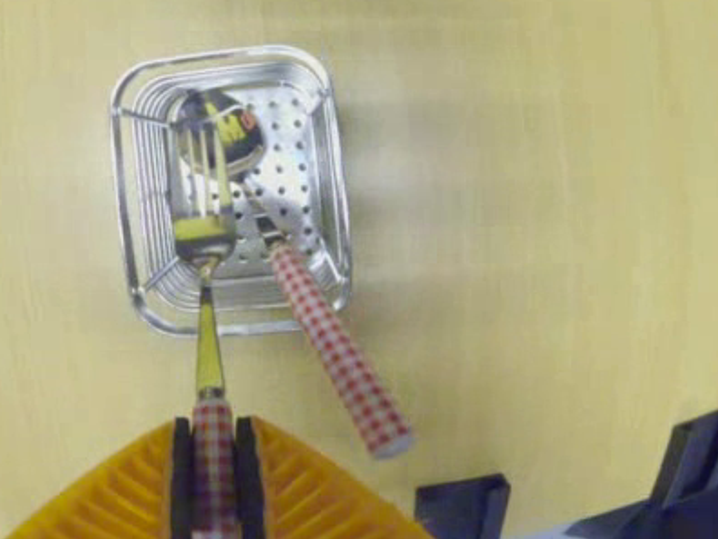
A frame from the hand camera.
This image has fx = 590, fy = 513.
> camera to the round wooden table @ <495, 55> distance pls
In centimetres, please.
29.4 centimeters
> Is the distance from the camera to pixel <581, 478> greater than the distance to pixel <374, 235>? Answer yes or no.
yes
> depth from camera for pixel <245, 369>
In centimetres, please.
31.8 centimeters
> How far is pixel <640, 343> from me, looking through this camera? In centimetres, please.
34.8 centimeters
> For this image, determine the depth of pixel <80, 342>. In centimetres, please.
30.6 centimeters
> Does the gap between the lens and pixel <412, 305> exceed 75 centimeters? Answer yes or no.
no
